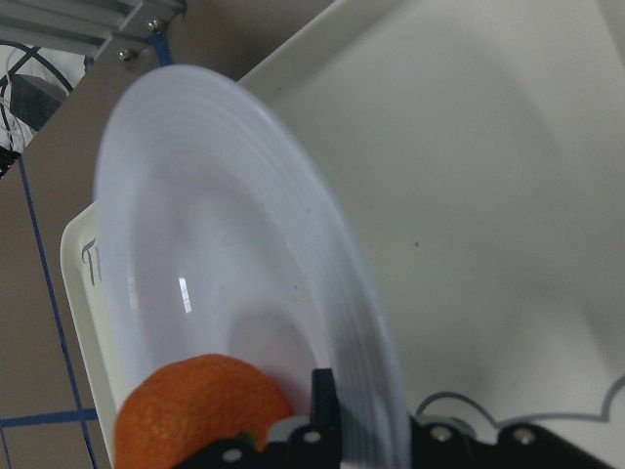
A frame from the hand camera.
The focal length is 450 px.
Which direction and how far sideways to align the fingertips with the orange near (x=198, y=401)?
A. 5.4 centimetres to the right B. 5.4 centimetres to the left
B. 5.4 centimetres to the left
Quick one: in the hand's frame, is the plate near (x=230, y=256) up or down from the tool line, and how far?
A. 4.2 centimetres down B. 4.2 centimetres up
B. 4.2 centimetres up
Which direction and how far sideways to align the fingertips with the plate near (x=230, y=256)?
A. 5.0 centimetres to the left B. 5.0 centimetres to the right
A. 5.0 centimetres to the left
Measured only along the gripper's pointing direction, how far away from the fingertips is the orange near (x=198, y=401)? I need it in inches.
0.2 inches
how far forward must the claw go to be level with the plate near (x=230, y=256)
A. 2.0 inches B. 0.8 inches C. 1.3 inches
A. 2.0 inches
